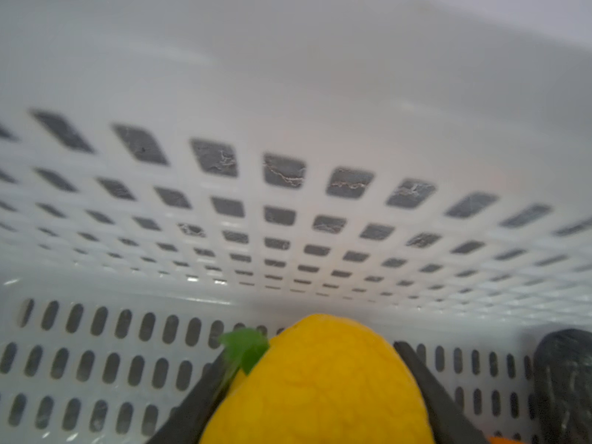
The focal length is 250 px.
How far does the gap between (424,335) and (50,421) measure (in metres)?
0.154

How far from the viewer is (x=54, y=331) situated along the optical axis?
106 mm

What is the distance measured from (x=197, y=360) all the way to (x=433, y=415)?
0.288 ft

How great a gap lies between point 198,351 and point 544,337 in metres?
0.154

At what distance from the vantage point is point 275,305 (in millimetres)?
113

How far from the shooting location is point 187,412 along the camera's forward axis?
7.1cm

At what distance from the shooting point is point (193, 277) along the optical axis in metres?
0.102

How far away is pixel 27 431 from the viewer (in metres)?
0.099

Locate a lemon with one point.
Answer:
(320, 387)

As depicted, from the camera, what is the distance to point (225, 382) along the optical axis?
0.266 feet

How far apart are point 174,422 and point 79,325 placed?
0.070 m

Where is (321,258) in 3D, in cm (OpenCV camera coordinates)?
(0.8, 1.0, 7.1)

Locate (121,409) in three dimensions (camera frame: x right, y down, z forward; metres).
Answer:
(-0.067, 0.068, 0.103)

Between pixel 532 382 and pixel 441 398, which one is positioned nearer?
pixel 441 398

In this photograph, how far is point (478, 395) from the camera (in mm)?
111

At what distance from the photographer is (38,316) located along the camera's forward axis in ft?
0.349
